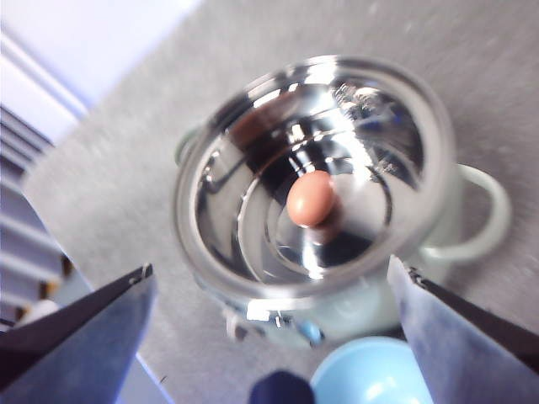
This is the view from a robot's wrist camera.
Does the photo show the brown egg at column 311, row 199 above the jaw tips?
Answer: Yes.
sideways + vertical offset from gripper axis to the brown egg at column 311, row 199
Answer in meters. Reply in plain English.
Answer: The alignment correction needed for the brown egg at column 311, row 199 in the gripper frame is 0.032 meters right and 0.051 meters down.
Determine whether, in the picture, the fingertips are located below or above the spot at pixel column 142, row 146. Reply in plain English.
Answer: In the picture, the fingertips are below the spot at pixel column 142, row 146.
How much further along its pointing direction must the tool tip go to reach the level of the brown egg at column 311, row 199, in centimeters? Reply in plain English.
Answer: The axial distance from the jaws to the brown egg at column 311, row 199 is 20.5 centimeters.
